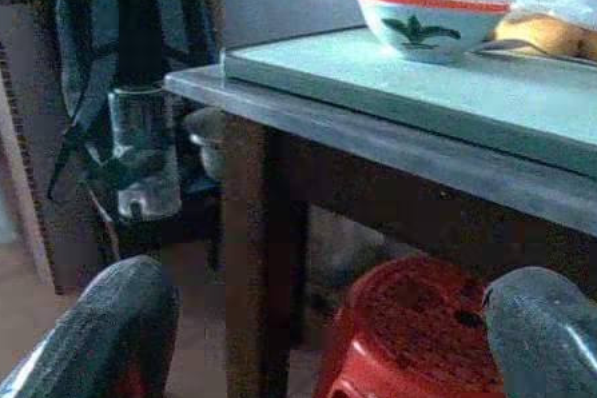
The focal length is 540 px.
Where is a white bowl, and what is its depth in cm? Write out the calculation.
Position in the image: (430, 19)
Endpoints: (362, 16), (495, 33)
Apparent size = √((495 − 362)² + (33 − 16)²) = 134 px
True size ≈ 12.2 cm
Depth = focal length × true size ÷ apparent size = 540 × 12.2 ÷ 134 = 49.2 cm
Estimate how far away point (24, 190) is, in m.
1.19
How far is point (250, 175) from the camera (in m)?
0.52
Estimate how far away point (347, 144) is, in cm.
38.9
